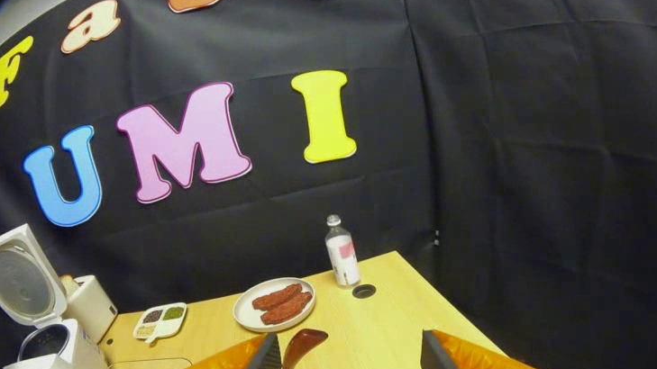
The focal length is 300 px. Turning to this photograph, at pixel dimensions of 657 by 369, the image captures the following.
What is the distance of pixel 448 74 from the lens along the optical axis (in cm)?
80.5

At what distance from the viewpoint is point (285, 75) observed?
2.610ft

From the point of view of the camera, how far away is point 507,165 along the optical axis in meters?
0.69

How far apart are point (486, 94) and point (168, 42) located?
0.94m

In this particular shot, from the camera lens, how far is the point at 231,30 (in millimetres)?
730

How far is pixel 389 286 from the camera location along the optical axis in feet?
1.97

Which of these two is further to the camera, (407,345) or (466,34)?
(466,34)

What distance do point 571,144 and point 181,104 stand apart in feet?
3.35

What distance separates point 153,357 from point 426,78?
3.897 feet

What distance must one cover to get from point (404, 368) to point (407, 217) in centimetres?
65.9

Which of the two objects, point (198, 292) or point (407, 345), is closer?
point (407, 345)

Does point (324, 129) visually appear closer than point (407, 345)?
No

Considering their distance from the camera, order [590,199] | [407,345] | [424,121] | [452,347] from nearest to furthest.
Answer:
[452,347], [407,345], [590,199], [424,121]

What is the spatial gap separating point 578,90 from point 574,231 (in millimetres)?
398

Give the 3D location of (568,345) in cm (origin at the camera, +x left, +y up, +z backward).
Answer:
(-70.5, -52.1, -49.9)

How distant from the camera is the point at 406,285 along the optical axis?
0.59 meters

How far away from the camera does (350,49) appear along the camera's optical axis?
2.750 ft

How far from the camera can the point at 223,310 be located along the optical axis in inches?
24.91

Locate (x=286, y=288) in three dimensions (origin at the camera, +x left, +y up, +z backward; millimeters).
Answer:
(107, -285, -663)

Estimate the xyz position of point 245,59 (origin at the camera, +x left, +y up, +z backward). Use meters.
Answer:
(0.246, 0.418, -0.757)

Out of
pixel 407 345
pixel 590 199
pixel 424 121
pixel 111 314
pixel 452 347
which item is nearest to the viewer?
pixel 452 347

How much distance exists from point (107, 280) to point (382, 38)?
1291 mm

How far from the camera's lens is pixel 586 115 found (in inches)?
17.75
